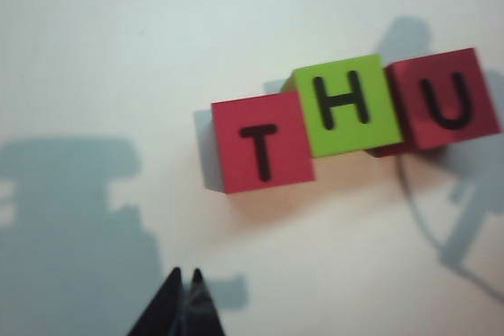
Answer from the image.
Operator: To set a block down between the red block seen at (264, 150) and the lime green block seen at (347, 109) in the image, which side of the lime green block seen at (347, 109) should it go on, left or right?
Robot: left
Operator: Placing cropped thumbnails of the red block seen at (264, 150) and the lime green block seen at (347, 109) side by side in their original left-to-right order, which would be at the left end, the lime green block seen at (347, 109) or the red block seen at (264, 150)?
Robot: the red block
